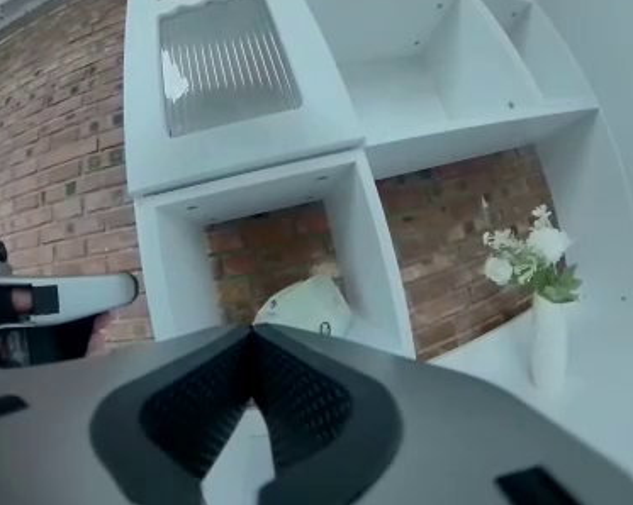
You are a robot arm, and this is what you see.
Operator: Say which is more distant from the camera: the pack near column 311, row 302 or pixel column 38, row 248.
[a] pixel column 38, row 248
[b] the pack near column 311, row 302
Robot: a
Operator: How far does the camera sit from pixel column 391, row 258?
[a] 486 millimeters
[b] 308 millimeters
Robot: b
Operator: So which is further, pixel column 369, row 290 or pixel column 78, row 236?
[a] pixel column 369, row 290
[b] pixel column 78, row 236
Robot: b
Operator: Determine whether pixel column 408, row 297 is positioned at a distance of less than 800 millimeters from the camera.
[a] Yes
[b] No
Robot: a
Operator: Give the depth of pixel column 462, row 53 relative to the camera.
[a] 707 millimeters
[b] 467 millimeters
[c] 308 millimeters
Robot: b
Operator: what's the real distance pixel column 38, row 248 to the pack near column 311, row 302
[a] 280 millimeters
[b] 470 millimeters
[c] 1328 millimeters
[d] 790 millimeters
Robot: d
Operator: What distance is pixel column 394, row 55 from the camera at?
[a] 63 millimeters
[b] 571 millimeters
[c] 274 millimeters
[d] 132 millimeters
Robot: b
